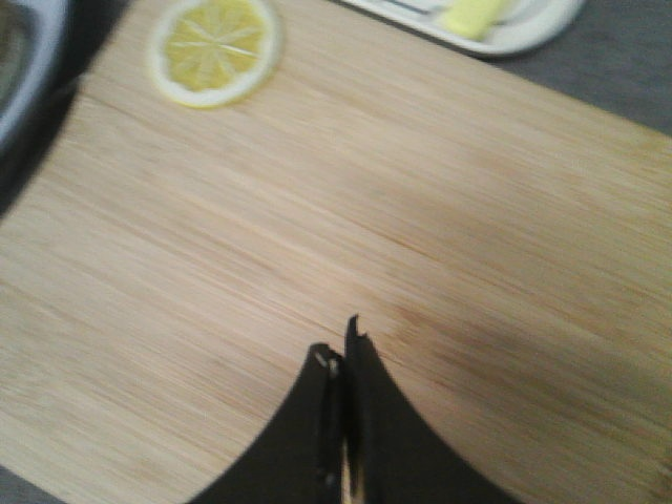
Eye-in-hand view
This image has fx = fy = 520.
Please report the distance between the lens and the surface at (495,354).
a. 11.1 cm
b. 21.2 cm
b

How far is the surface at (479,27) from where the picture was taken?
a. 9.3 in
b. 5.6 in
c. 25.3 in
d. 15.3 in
a

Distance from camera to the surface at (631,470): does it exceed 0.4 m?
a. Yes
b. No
b

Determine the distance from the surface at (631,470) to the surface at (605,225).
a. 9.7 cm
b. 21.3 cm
a

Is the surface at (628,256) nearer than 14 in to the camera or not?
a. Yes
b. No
a

